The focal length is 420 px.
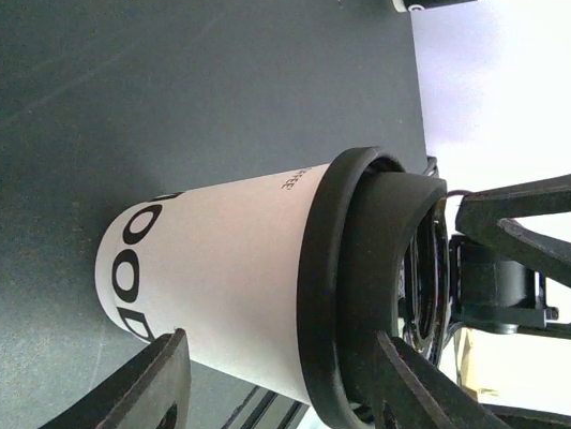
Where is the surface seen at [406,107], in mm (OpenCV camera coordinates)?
(160, -141, 557)

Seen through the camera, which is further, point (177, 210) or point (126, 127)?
point (126, 127)

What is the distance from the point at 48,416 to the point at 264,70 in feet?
0.722

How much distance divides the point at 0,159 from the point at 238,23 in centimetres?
16.3

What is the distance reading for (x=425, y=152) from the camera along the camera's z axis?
2.099 feet

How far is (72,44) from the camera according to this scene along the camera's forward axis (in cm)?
16.1

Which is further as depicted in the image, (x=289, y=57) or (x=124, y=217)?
(x=289, y=57)

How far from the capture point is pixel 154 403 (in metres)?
0.072

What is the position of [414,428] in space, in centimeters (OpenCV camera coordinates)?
(2.1, 3.5, 6.9)

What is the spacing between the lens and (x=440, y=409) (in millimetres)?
61

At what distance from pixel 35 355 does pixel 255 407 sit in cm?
14.9

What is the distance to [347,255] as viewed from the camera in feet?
0.342

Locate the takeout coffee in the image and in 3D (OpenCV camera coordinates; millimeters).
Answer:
(219,274), at (-19, 17, 120)

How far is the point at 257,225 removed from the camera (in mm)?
118

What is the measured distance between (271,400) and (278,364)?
0.184m

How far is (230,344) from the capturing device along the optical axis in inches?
4.71

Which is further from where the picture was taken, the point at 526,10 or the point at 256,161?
the point at 526,10

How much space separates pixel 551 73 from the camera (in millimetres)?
573
